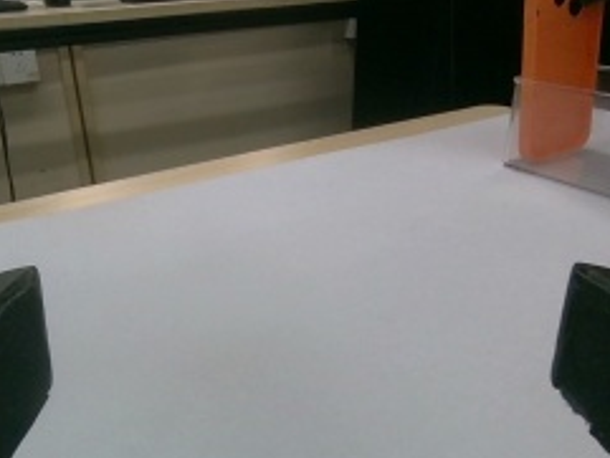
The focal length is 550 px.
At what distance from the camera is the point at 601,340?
0.09m

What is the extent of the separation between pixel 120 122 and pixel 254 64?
447mm

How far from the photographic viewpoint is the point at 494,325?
27.8cm

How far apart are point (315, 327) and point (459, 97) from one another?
134.8 cm

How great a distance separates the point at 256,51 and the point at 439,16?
52.1 centimetres

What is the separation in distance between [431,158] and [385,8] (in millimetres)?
1060

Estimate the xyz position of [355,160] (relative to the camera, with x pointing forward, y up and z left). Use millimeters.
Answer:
(498, 60, -43)

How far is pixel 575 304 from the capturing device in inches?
3.61

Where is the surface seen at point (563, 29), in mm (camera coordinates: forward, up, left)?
(463, 158, -202)

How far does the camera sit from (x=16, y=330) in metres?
0.08

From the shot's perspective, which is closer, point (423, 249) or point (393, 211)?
point (423, 249)

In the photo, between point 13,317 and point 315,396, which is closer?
point 13,317

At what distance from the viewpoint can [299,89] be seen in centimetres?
180.3

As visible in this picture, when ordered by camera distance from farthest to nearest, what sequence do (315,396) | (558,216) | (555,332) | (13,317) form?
(558,216), (555,332), (315,396), (13,317)

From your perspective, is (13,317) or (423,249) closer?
(13,317)

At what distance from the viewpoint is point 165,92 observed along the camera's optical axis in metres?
1.53

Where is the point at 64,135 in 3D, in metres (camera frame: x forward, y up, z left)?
(1.380, 0.246, 0.628)

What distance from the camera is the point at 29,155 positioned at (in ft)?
4.40

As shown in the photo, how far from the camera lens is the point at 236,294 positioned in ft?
0.97

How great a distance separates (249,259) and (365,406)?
5.29 inches

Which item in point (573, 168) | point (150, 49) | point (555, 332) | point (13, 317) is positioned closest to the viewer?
point (13, 317)

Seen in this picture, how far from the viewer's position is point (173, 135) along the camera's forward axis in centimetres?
159.3

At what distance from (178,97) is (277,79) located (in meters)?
0.34
